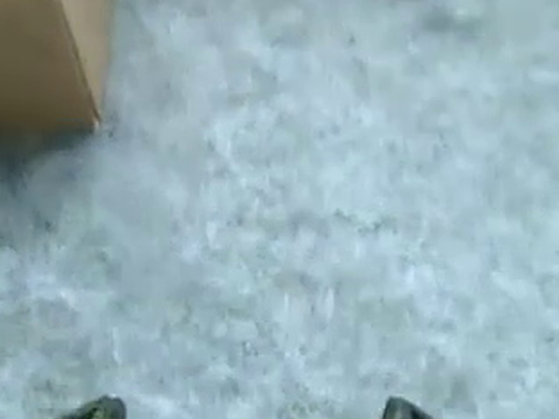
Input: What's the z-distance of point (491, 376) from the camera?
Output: It's about 16.5 cm away.
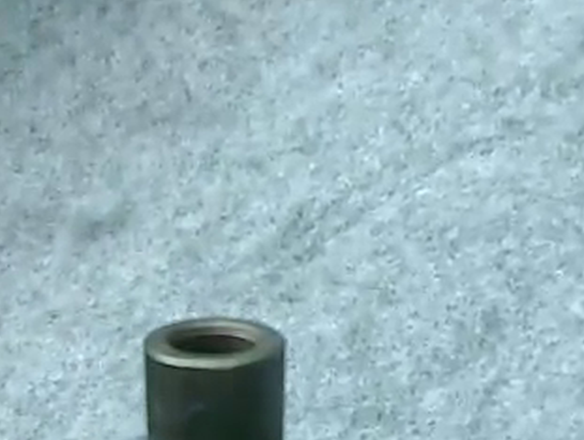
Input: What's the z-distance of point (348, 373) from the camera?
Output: It's about 18.7 cm away.
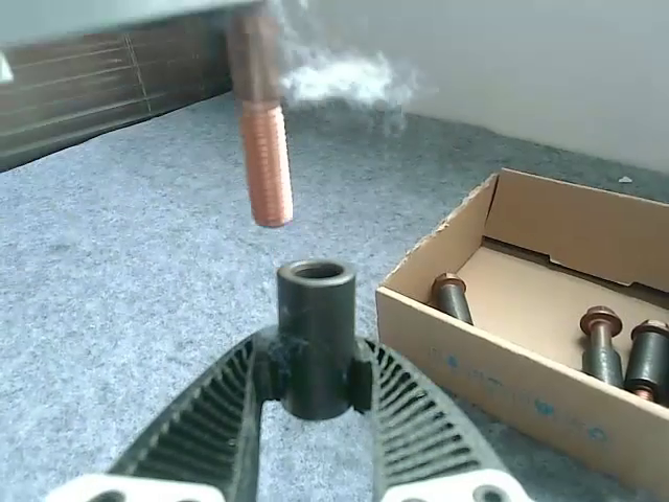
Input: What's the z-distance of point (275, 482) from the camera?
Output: It's about 21.6 cm away.
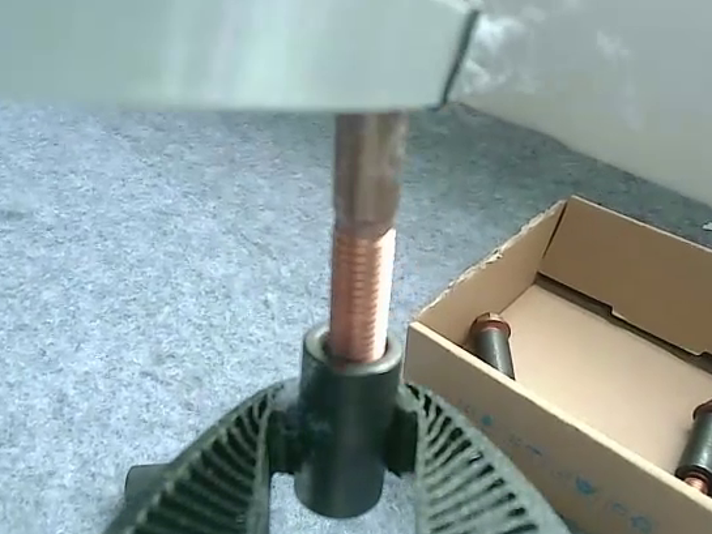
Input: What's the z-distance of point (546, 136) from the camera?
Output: It's about 52.4 cm away.
